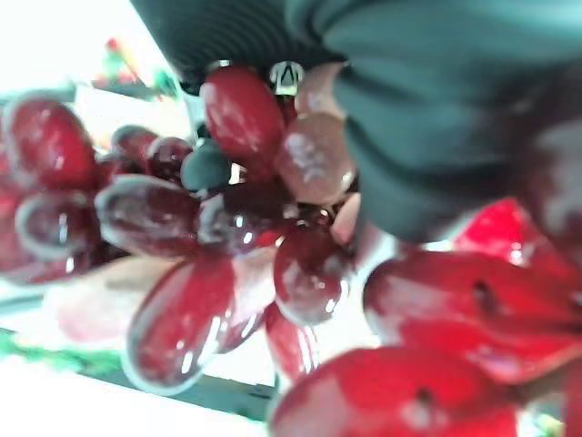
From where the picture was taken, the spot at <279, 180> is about 3.6 in away.
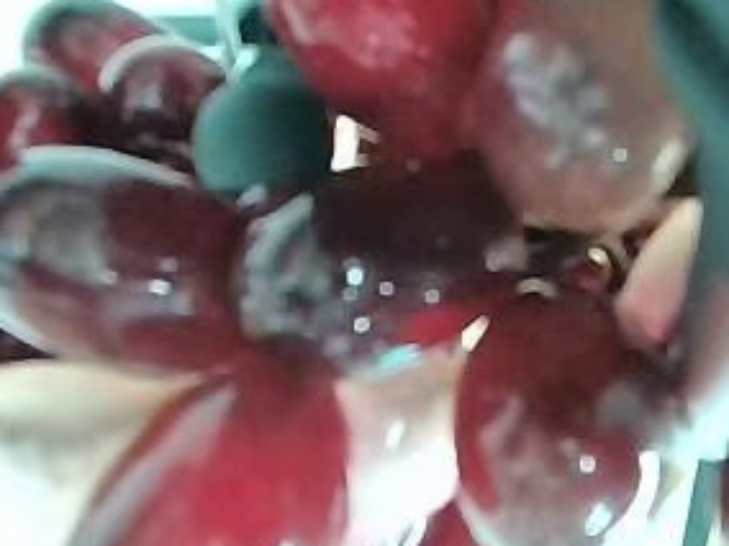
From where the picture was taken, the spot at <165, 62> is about 4.7 in away.
